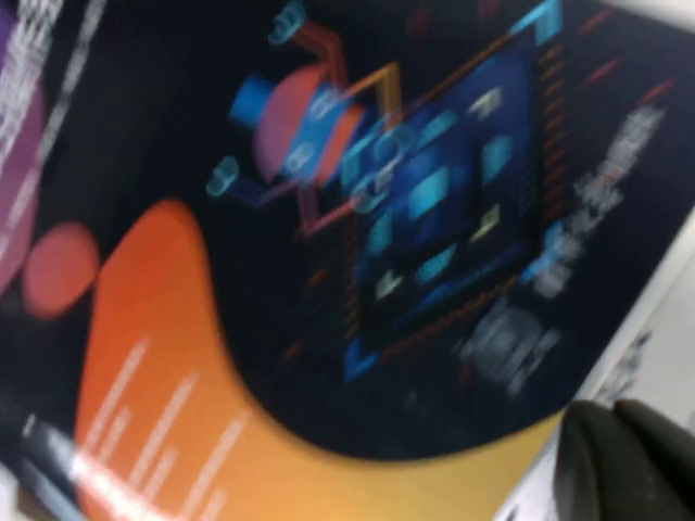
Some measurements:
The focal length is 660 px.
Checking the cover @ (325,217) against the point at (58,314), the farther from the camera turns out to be the point at (58,314).
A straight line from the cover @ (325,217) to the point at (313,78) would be 35 millimetres long.
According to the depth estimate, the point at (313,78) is 165 millimetres from the camera.
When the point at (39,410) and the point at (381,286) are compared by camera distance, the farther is the point at (39,410).
